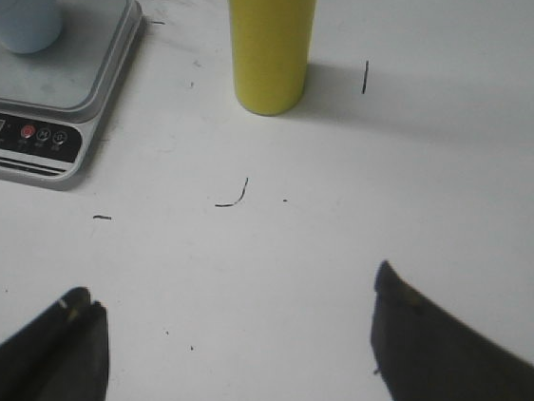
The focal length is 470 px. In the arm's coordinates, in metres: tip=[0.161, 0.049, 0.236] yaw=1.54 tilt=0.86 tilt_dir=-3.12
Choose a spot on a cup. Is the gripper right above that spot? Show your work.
Cup: at (13, 5)
Going straight down, the gripper lands at: (263, 397)
Gap right in the picture: about -0.169 m
Gap up in the picture: about 0.264 m
Picture right, in the arm's axes = (cos(yaw), sin(yaw)) = (cos(1.54), sin(1.54)) = (0.031, 1.000)
Picture up, in the arm's axes = (-sin(yaw), cos(yaw)) = (-1.000, 0.031)
Move = gap right * picture right + gap up * picture up = -0.169 * (0.031, 1.000) + 0.264 * (-1.000, 0.031) = (-0.269, -0.161) m
Target = tip + move = (0.161, 0.049) + (-0.269, -0.161) = (-0.108, -0.112) m
Distance to move = sqrt((-0.269)^2 + (-0.161)^2) = 0.313 m
Lined up (within 0.02 m)? 0.313 >= 0.02, so no
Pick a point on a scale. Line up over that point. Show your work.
Scale: at (15, 115)
Going straight down, the gripper lands at: (263, 397)
Gap right in the picture: about -0.198 m
Gap up in the picture: about 0.221 m
Picture right, in the arm's axes = (cos(yaw), sin(yaw)) = (cos(1.54), sin(1.54)) = (0.031, 1.000)
Picture up, in the arm's axes = (-sin(yaw), cos(yaw)) = (-1.000, 0.031)
Move = gap right * picture right + gap up * picture up = -0.198 * (0.031, 1.000) + 0.221 * (-1.000, 0.031) = (-0.227, -0.191) m
Target = tip + move = (0.161, 0.049) + (-0.227, -0.191) = (-0.066, -0.142) m
Distance to move = sqrt((-0.227)^2 + (-0.191)^2) = 0.297 m
Already lined up (within 0.02 m)? 0.297 >= 0.02, so no
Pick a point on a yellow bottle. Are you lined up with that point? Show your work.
Yellow bottle: at (271, 3)
Going straight down, the gripper lands at: (263, 397)
Gap right in the picture: about 0.020 m
Gap up in the picture: about 0.219 m
Picture right, in the arm's axes = (cos(yaw), sin(yaw)) = (cos(1.54), sin(1.54)) = (0.031, 1.000)
Picture up, in the arm's axes = (-sin(yaw), cos(yaw)) = (-1.000, 0.031)
Move = gap right * picture right + gap up * picture up = 0.020 * (0.031, 1.000) + 0.219 * (-1.000, 0.031) = (-0.218, 0.027) m
Target = tip + move = (0.161, 0.049) + (-0.218, 0.027) = (-0.057, 0.076) m
Distance to move = sqrt((-0.218)^2 + 0.027^2) = 0.220 m
Lined up (within 0.02 m)? 0.220 >= 0.02, so no
